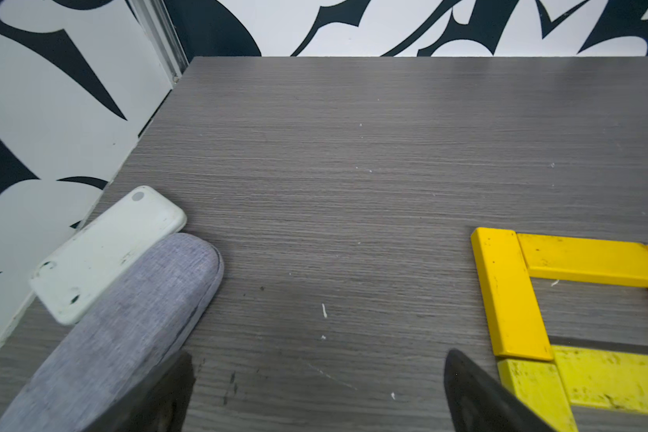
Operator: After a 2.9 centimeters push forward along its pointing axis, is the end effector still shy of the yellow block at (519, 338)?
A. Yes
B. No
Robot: A
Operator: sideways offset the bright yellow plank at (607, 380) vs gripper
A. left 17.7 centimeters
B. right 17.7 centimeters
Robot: B
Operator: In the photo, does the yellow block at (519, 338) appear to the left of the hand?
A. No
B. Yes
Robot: A
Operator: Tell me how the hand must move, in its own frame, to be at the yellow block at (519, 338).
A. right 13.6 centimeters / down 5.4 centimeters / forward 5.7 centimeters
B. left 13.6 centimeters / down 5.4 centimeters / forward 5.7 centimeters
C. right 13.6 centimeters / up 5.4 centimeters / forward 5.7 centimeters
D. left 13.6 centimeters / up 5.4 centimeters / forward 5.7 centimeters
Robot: A
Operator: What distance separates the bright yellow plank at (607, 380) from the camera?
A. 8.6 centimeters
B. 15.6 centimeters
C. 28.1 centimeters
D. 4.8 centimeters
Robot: B
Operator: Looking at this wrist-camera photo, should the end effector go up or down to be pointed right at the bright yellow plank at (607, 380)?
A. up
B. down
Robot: B
